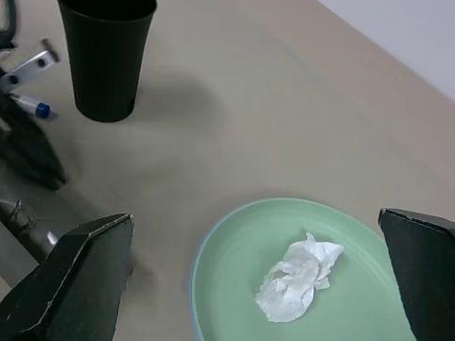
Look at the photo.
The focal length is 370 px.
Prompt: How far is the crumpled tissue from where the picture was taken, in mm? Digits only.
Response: 289

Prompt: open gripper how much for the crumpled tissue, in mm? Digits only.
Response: 35

